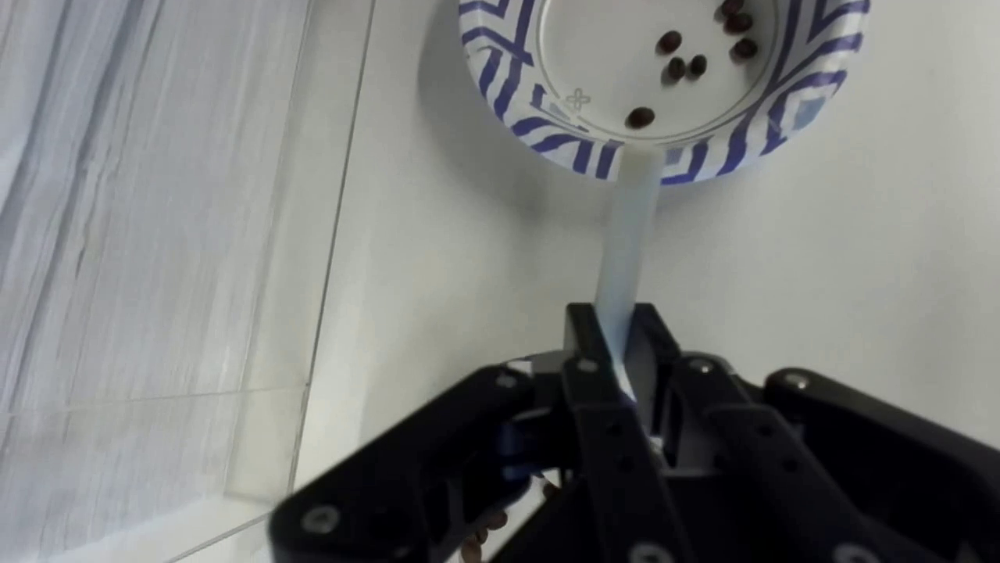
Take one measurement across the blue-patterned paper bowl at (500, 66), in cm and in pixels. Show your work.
Real size ≈ 12.9 cm
Edge pixels: (480, 93), (835, 93)
Size in the image = 835 - 480 = 355 px
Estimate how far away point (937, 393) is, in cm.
21.7
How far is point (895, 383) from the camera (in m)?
0.22
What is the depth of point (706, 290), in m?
0.24
